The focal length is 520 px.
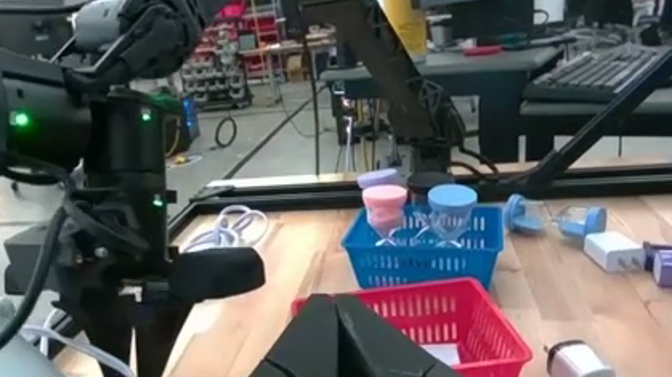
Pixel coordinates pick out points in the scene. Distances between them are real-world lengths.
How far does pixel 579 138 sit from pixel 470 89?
1.136 ft

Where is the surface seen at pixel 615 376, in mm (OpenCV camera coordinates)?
(189, 128, 360)

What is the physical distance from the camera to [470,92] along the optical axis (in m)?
1.036

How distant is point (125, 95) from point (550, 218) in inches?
21.05

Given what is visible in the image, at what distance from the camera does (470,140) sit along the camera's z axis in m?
1.071

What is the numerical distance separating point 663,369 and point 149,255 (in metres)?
0.376

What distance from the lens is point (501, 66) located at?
1022 mm

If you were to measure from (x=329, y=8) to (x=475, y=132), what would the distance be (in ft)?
1.967

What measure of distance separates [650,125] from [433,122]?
43.1 centimetres

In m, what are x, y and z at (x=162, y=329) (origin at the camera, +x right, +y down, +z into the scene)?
(-0.114, 0.093, 0.328)

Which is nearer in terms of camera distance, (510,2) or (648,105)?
(648,105)

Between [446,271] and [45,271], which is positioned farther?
[446,271]

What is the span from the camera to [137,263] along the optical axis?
1.026 ft

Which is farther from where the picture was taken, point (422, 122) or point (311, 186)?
point (311, 186)

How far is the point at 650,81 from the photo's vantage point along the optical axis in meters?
0.687

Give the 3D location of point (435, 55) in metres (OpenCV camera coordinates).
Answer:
(0.222, -0.301, 1.229)

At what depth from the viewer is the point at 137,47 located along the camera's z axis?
319mm

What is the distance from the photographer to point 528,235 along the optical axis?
0.629m

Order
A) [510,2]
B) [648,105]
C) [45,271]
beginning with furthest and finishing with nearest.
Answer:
[510,2]
[648,105]
[45,271]

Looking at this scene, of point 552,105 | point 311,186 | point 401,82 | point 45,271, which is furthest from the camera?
point 552,105

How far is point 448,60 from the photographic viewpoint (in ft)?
3.686

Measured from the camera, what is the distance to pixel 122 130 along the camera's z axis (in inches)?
12.66

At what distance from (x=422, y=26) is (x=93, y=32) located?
2.967 feet
